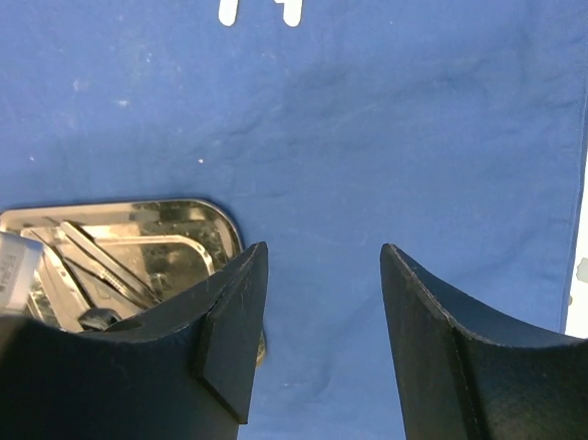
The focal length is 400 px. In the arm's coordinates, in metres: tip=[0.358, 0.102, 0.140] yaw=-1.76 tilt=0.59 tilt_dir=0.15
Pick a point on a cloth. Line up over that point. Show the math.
Cloth: pixel (417, 118)
Where the gripper would land: (365, 175)
Offset right in the picture ≈ 0.031 m
Offset up in the picture ≈ 0.038 m
Picture right, in the arm's axes = (cos(yaw), sin(yaw)) = (cos(-1.76), sin(-1.76)) = (-0.188, -0.982)
Picture up, in the arm's axes = (-sin(yaw), cos(yaw)) = (0.982, -0.188)
Move = offset right × picture right + offset up × picture up = 0.031 × (-0.188, -0.982) + 0.038 × (0.982, -0.188) = (0.031, -0.038) m
Goal = tip + move = (0.358, 0.102) + (0.031, -0.038) = (0.389, 0.064) m
Length of the move = √(0.031² + (-0.038)²) = 0.049 m
Lined up before the move (within 0.02 m)? 0.049 ≥ 0.02, so no
